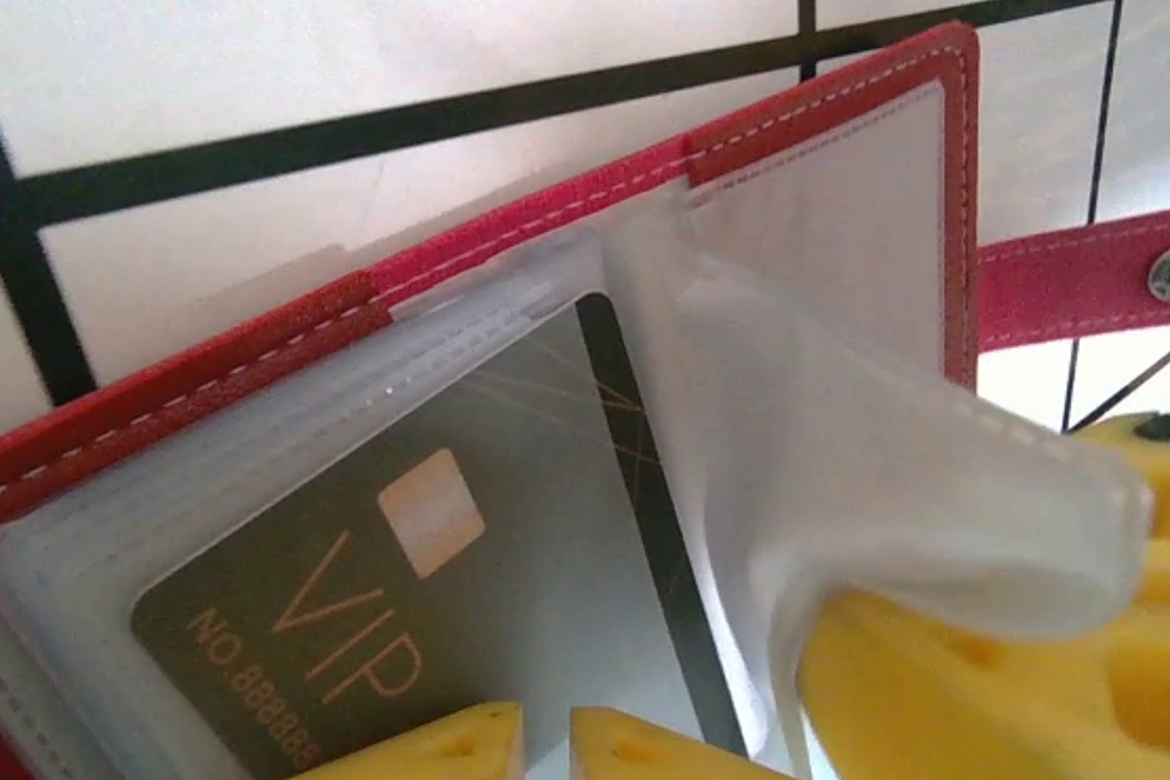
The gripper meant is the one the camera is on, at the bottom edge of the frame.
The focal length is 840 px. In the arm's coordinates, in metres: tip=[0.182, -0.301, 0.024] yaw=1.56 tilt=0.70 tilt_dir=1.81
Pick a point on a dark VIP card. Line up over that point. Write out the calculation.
Dark VIP card: pixel (437, 587)
Going straight down, the gripper lands at: (503, 709)
Gap right in the picture ≈ -0.008 m
Gap up in the picture ≈ 0.019 m
Picture right, in the arm's axes = (cos(yaw), sin(yaw)) = (cos(1.56), sin(1.56)) = (0.011, 1.000)
Picture up, in the arm's axes = (-sin(yaw), cos(yaw)) = (-1.000, 0.011)
Move = gap right × picture right + gap up × picture up = -0.008 × (0.011, 1.000) + 0.019 × (-1.000, 0.011) = (-0.019, -0.008) m
Target = tip + move = (0.182, -0.301) + (-0.019, -0.008) = (0.163, -0.309) m
Length of the move = √((-0.019)² + (-0.008)²) = 0.021 m
Lined up already (within 0.02 m)? 0.021 ≥ 0.02, so no
